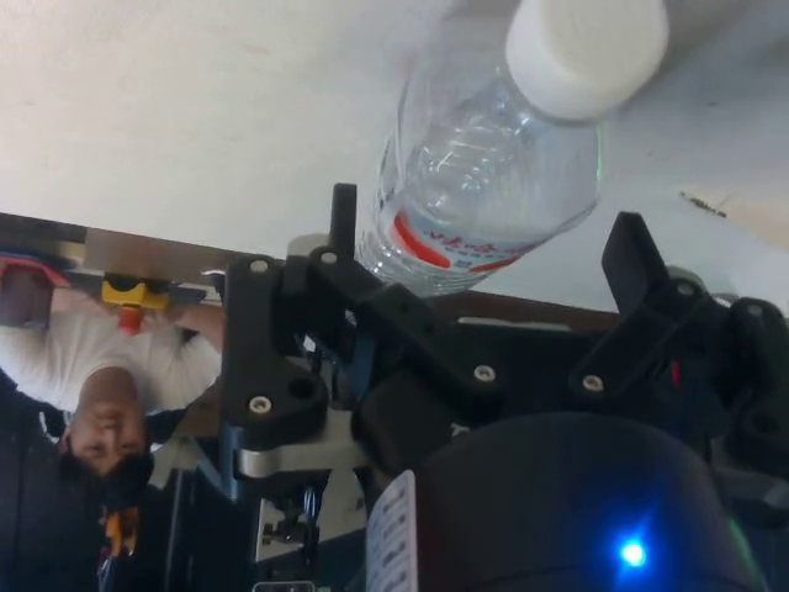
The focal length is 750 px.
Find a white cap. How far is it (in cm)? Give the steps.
Position in the image: (580, 54)
Edge pixels: (507, 60), (660, 60)
Apparent size = 660 − 507 = 153 px
Physical size ≈ 3.3 cm
Depth = focal length × physical size ÷ apparent size = 750 × 3.3 ÷ 153 = 16.2 cm
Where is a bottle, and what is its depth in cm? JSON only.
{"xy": [491, 163], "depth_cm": 20.4}
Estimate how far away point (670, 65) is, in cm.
24.1
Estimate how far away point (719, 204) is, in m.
0.365
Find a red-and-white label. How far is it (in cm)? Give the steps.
Position in the image: (448, 249)
Edge pixels: (392, 230), (511, 262)
Apparent size = √((511 − 392)² + (262 − 230)²) = 123 px
Physical size ≈ 4.2 cm
Depth = focal length × physical size ÷ apparent size = 750 × 4.2 ÷ 123 = 25.6 cm
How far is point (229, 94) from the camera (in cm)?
30.0
